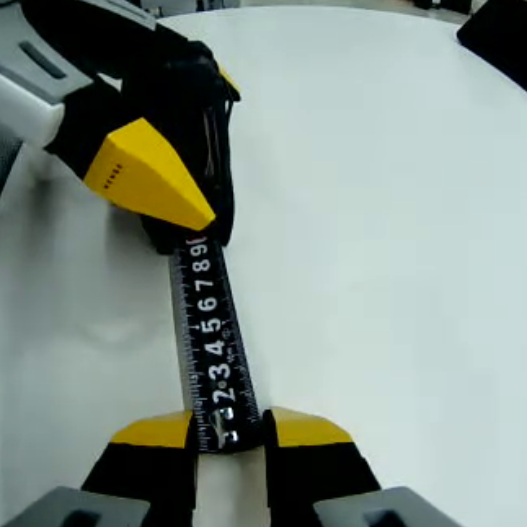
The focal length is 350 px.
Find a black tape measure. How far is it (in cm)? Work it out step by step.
Pixel: (212, 358)
Edges: (179, 353), (240, 340)
Span in the image = sqrt((240 - 179)**2 + (353 - 340)**2) = 62 px
Physical span ~ 2.4 cm
Depth = focal length * physical span / span in the image = 350 * 2.4 / 62 = 13.5 cm
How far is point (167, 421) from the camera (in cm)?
9.3
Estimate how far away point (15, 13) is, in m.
0.102
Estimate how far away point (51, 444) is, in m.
0.119
